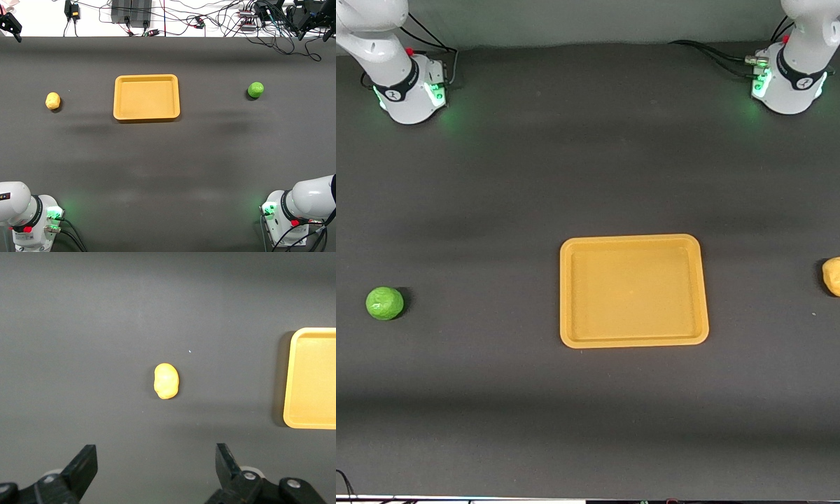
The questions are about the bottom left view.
Hey, how wide's the potato near (166, 381)?
=> Something like 0.064 m.
How much does the potato near (166, 381) measure along its longest side?
=> My estimate is 0.093 m.
How far off is the tray near (309, 383) from the potato near (166, 381)?
=> Approximately 0.387 m.
